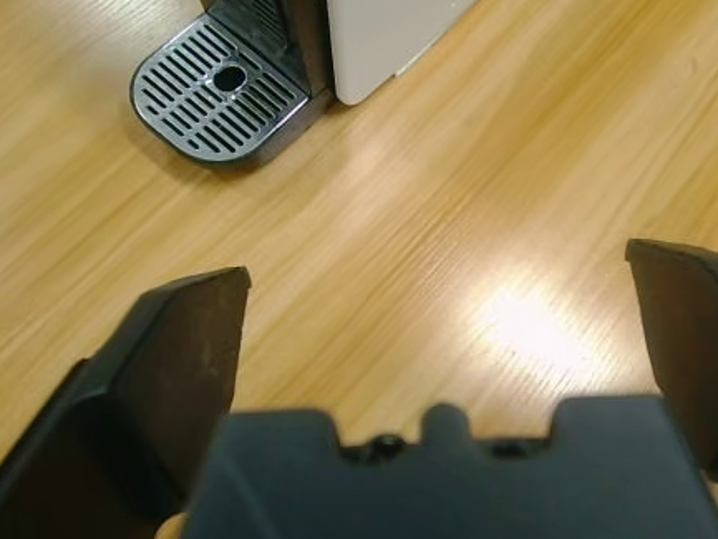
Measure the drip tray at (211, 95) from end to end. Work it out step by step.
True size ≈ 8.4 cm
Edges: (159, 50), (265, 143)
Size in the image = √((265 − 159)² + (143 − 50)²) = 141 px
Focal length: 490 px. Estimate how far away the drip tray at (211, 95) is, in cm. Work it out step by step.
Distance = focal length × true size / size in the image = 490 × 8.4 / 141 = 29.2 cm
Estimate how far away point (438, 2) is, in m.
0.310
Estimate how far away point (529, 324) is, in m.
0.310
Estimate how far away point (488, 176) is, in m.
0.329
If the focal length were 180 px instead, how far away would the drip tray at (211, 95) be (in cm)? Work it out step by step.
Distance = focal length × true size / size in the image = 180 × 8.4 / 141 = 10.7 cm
